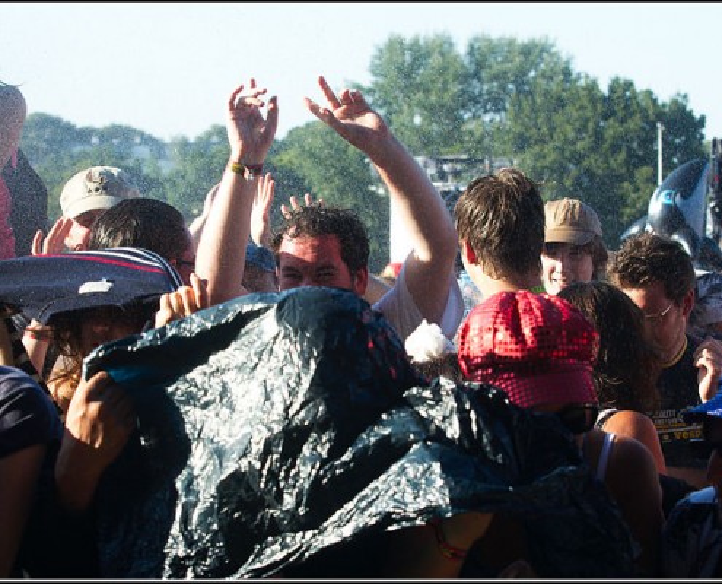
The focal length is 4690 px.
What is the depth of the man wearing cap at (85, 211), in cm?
1017.6
